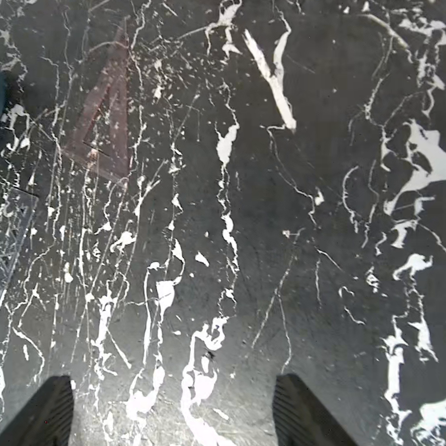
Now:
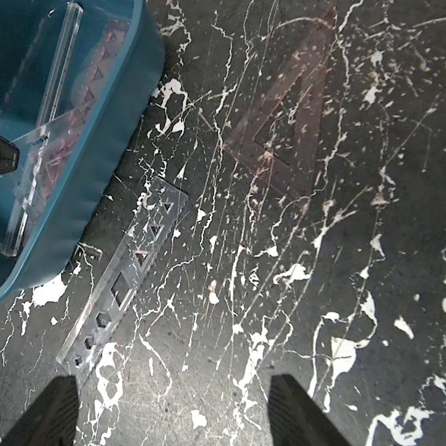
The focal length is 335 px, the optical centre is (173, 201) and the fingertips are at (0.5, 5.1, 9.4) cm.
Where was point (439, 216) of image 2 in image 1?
[212, 170]
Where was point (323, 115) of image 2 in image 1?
[128, 113]
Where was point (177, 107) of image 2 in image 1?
[22, 127]
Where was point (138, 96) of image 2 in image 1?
out of view
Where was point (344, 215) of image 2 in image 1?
[152, 185]
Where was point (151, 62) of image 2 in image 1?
out of view
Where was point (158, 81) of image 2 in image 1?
[3, 108]
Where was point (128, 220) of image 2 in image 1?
out of view
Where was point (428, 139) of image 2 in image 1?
[197, 117]
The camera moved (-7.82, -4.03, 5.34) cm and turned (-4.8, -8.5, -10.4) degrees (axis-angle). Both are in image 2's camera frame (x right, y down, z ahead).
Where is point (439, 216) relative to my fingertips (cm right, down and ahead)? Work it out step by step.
In image 1: (212, 170)
Lens distortion: small
Corrected for the turn = (212, 170) rotated by (4.8, 8.5, 10.4) degrees = (272, 153)
Disparity in x = 272 - 439 = -167 px
Pixels from centre = 272 - 173 = 99 px
Depth = (focal length · move right - pixels from centre · move ahead) / disparity = (335 · (-7.82) - 99 · 5.34) / (-167) = (-2619.7 - 528.66) / (-167) = -3148.36 / (-167) = 18.9 cm
Right of the camera = (x - centre x) · depth / focal length = (439 - 173) · 18.9 / 335 = 15.0 cm
Down from the camera = (y - centre y) · depth / focal length = (216 - 201) · 18.9 / 335 = 0.8 cm
Offset = (right, down, depth) - fingertips = (15.0, 0.8, 18.9) - (0.5, 5.1, 9.4) = (14.5, -4.3, 9.5) cm
Between the fingers? no
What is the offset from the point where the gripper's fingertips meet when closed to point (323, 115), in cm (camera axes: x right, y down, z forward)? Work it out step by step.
In image 1: (128, 113)
Lens distortion: small
Corrected for the turn = (128, 113) rotated by (4.8, 8.5, 10.4) degrees = (197, 81)
Disparity in x = 197 - 323 = -126 px
Pixels from centre = 197 - 173 = 24 px
Depth = (focal length · move right - pixels from centre · move ahead) / disparity = (335 · (-7.82) - 24 · 5.34) / (-126) = (-2619.7 - 128.16) / (-126) = -2747.86 / (-126) = 21.8 cm
Right of the camera ≈ 9.7 cm
Down from the camera ≈ -5.2 cm
Offset = (right, down, depth) - fingertips = (9.7, -5.2, 21.8) - (0.5, 5.1, 9.4) = (9.2, -10.3, 12.4) cm
Between the fingers? no
